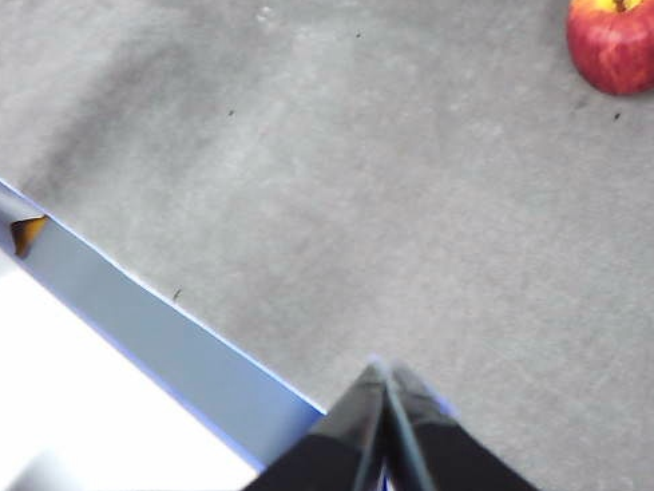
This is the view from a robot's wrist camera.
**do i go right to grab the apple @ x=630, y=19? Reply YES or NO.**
YES

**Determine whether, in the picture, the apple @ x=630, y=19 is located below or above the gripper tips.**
above

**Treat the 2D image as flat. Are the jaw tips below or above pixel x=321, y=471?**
above

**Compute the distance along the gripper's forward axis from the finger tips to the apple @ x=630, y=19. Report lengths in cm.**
24.6cm

